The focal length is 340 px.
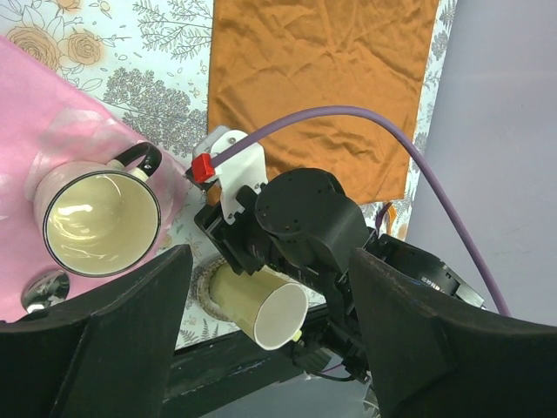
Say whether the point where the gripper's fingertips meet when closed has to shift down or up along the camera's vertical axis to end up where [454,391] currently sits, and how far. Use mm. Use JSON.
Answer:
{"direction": "down", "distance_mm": 17}

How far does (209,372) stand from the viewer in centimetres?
50.3

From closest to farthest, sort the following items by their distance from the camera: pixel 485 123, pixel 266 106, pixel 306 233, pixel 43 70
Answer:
pixel 306 233 < pixel 43 70 < pixel 266 106 < pixel 485 123

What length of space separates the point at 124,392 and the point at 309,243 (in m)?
0.155

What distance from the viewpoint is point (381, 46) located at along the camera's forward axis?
57.2cm

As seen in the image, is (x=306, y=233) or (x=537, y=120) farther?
(x=537, y=120)

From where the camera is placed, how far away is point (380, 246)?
27.0 centimetres

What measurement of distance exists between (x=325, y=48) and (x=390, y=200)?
1.149 feet

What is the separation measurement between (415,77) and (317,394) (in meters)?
0.679

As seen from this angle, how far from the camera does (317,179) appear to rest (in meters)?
0.233

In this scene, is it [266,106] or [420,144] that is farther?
[420,144]

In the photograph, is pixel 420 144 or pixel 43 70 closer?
pixel 43 70

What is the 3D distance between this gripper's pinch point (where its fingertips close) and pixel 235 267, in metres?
0.224

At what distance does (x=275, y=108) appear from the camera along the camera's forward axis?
46.1 cm

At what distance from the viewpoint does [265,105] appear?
45.1cm

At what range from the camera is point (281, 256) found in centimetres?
29.5

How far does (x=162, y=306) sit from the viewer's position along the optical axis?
11.2 cm

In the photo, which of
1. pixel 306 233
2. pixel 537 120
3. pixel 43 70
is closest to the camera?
pixel 306 233

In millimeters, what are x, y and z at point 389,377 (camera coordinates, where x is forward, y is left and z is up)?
(98, -34, -48)

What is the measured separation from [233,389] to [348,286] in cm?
39.6

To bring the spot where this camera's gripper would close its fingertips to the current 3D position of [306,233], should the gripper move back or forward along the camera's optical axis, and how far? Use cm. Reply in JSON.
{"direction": "forward", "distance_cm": 6.4}

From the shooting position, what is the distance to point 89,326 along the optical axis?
0.225ft

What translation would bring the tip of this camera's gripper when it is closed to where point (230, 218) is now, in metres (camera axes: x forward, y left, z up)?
(0.161, 0.036, 0.013)

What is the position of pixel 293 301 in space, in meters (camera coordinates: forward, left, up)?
(0.406, -0.026, -0.106)

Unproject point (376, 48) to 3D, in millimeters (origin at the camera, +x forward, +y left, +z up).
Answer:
(565, -175, 273)

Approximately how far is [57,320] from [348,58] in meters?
0.554

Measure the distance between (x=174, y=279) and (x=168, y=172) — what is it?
259mm
